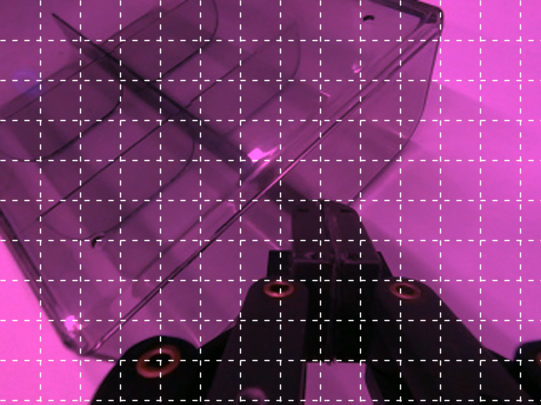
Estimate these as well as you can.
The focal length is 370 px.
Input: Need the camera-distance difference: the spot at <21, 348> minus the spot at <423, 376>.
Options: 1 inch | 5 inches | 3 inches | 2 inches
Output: 3 inches
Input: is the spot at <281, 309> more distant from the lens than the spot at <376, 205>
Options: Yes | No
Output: No
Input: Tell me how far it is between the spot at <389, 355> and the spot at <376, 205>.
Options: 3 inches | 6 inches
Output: 3 inches
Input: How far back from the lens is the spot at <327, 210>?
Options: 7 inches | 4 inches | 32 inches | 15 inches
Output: 4 inches
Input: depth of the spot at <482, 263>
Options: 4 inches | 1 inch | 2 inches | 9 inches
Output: 4 inches
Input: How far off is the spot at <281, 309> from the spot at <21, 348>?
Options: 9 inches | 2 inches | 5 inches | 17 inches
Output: 5 inches
